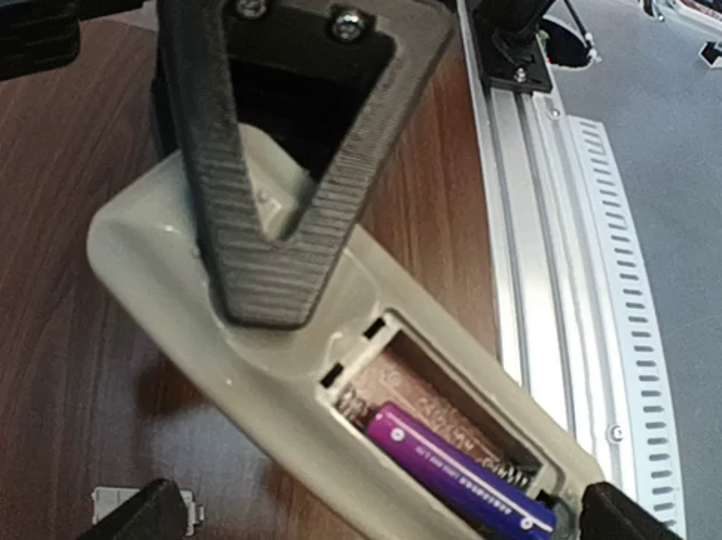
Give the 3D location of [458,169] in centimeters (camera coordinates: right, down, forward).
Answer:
(7.2, -7.5, 36.3)

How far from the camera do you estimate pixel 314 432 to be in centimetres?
8.9

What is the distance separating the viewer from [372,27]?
96mm

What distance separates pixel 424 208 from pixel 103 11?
0.261m

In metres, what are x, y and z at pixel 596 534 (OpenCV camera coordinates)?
(0.046, 0.053, 0.083)

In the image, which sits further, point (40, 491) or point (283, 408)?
point (40, 491)

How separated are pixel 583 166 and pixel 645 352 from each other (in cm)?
16.3

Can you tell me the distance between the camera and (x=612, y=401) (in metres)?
0.288

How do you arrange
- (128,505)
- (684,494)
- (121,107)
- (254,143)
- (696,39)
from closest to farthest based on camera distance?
(128,505)
(254,143)
(684,494)
(121,107)
(696,39)

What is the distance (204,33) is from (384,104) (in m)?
0.039

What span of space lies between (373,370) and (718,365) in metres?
0.343

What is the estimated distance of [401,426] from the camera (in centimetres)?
9.2

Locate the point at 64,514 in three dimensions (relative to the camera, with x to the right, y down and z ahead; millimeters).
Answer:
(-162, 134, 220)

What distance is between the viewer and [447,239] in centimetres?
33.3

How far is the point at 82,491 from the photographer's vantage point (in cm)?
22.7

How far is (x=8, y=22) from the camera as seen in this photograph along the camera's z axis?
0.090 m

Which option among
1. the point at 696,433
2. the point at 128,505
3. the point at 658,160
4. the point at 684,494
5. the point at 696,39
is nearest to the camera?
the point at 128,505

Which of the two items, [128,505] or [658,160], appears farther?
[658,160]

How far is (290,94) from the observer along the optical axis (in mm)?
116

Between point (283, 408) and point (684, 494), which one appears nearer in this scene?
point (283, 408)

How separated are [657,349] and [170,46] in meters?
0.347

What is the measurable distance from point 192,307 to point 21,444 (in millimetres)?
239

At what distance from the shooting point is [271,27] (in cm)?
9.5
